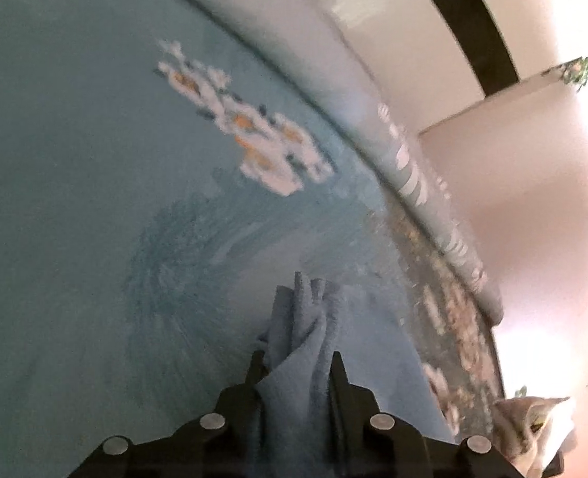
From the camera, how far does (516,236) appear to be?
6.949 ft

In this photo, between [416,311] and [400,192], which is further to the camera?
[400,192]

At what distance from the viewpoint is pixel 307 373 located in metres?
0.104

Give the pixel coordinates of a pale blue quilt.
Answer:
(324, 39)

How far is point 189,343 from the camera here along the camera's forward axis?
0.447 feet

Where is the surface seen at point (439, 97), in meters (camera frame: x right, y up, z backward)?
(0.868, 0.875, -1.670)

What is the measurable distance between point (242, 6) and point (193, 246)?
0.355m

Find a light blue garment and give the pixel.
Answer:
(303, 326)

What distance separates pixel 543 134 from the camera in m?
2.295

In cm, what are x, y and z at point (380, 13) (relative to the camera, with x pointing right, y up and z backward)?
(44.3, 119.0, -133.1)

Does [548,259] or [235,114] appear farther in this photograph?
[548,259]

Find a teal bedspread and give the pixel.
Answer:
[0, 232]

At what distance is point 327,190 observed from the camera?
0.341 metres

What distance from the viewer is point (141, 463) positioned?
0.056 meters

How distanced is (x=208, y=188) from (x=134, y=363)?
0.398ft

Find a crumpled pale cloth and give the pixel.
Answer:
(532, 425)

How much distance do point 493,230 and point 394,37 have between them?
1722 mm

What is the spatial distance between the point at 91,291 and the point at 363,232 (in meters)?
0.308

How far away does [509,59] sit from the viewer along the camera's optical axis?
4.540 feet

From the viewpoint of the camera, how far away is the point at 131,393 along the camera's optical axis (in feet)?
0.339

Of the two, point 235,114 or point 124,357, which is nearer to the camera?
point 124,357
